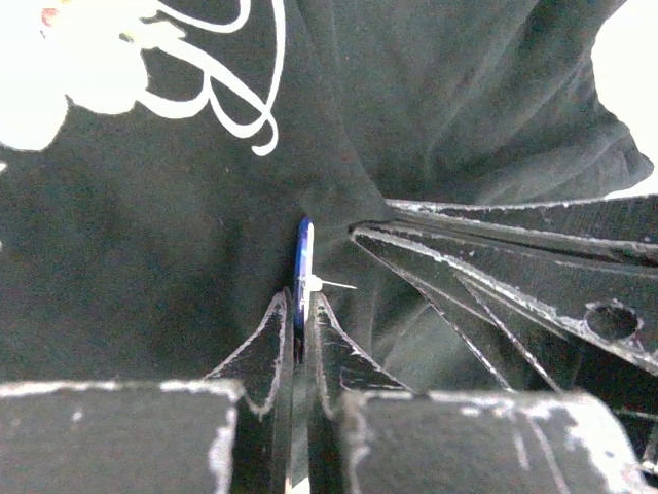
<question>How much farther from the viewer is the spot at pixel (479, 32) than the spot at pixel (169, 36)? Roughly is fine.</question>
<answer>7cm</answer>
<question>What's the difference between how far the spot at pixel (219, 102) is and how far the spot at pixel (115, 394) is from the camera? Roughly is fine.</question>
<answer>9cm</answer>
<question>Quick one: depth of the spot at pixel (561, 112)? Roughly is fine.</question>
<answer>22cm</answer>
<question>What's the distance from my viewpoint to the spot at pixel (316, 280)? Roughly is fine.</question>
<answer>15cm</answer>
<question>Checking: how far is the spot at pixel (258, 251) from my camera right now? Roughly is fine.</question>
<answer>14cm</answer>
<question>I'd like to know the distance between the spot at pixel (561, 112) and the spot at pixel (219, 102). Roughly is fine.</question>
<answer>17cm</answer>
